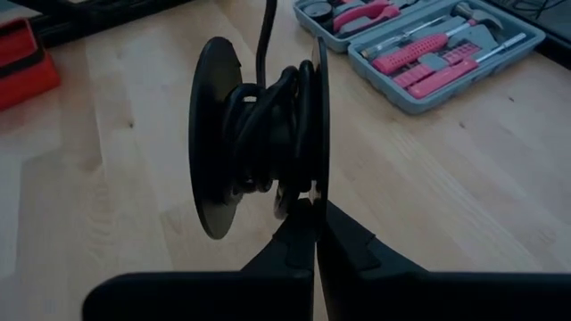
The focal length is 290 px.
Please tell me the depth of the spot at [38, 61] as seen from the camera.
about 0.362 m
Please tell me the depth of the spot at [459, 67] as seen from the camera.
about 0.317 m
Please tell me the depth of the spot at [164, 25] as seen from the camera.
about 0.462 m
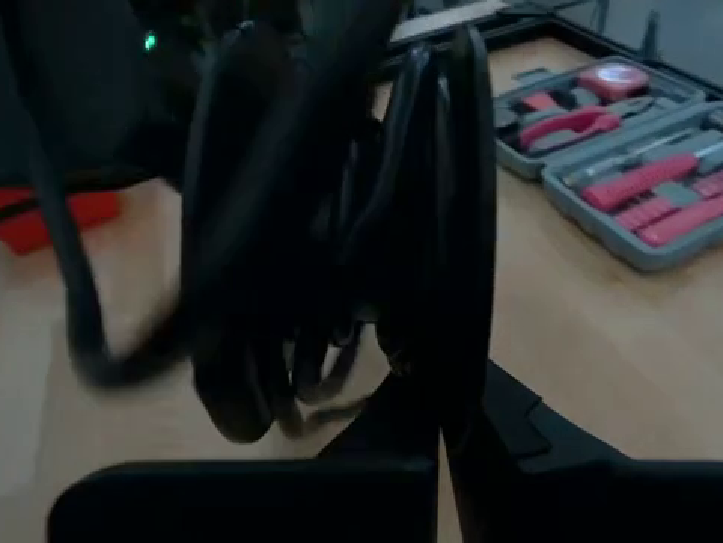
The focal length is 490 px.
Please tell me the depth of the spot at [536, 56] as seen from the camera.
about 0.593 m
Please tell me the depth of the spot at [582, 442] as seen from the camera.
about 0.060 m
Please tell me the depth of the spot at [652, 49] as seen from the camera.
about 0.503 m
